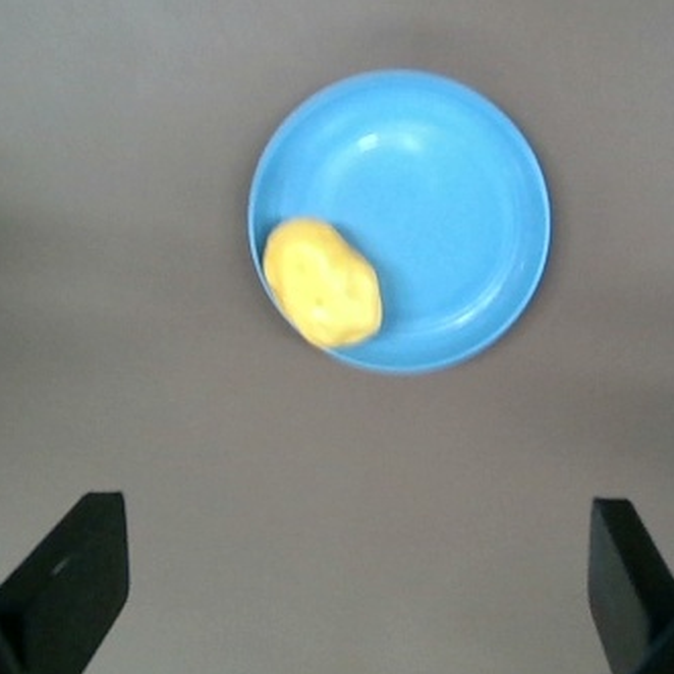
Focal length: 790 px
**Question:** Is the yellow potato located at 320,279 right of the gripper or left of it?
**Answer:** Left.

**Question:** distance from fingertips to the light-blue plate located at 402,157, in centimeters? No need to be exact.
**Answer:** About 38 centimeters.

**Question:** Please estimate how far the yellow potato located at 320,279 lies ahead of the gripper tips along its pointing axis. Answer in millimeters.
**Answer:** About 332 millimeters.

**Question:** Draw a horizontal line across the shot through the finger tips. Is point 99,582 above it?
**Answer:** No.

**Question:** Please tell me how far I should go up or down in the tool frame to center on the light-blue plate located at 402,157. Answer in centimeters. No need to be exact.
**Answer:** Up: 6 centimeters.

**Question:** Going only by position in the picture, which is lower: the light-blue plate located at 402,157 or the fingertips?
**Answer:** The fingertips.

